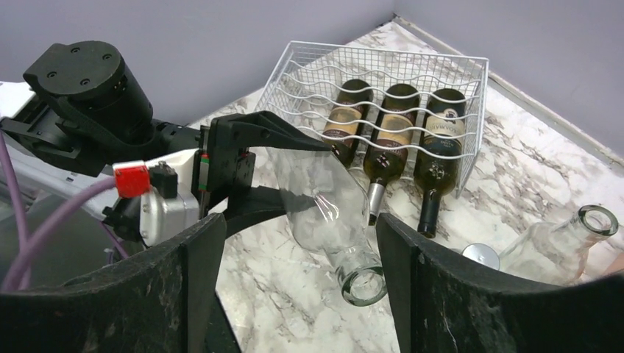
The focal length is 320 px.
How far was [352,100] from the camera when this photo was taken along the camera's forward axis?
630 mm

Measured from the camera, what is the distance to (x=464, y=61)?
0.757 metres

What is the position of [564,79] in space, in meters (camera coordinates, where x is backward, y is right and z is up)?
(-0.595, 0.473, 0.188)

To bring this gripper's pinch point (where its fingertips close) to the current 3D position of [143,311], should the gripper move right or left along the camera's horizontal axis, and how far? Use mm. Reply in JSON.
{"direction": "left", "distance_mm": 36}

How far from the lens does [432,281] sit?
82mm

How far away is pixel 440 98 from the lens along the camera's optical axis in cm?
59.8

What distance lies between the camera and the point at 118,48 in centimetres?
61.0

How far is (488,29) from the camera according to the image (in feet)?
2.224

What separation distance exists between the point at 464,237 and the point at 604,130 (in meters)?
0.341

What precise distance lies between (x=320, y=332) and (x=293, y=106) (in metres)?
0.488

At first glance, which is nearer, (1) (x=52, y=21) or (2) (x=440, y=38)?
(1) (x=52, y=21)

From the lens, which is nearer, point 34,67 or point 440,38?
point 34,67

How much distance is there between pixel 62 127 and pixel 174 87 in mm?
491

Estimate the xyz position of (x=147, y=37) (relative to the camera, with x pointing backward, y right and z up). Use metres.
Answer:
(-0.624, -0.328, 0.277)

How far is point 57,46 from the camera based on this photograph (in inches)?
9.42

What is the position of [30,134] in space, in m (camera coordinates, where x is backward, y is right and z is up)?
(-0.278, -0.249, 0.038)

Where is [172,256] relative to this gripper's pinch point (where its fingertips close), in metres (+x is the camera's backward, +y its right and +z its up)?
(0.056, -0.036, -0.004)

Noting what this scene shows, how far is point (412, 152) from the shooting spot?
0.633 meters

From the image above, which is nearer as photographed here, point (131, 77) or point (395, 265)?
point (395, 265)

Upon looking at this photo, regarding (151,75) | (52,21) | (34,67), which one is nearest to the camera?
(34,67)

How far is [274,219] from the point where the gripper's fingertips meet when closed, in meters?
0.463

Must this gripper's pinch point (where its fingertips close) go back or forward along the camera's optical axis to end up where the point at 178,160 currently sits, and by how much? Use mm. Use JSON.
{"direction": "forward", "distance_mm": 88}

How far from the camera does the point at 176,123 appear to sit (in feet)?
2.601

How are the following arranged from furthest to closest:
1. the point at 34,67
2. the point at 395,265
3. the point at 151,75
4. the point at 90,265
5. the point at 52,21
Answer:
1. the point at 151,75
2. the point at 90,265
3. the point at 52,21
4. the point at 34,67
5. the point at 395,265

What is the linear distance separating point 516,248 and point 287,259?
0.347m

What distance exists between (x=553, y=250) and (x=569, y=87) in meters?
0.449

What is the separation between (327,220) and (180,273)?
138 millimetres
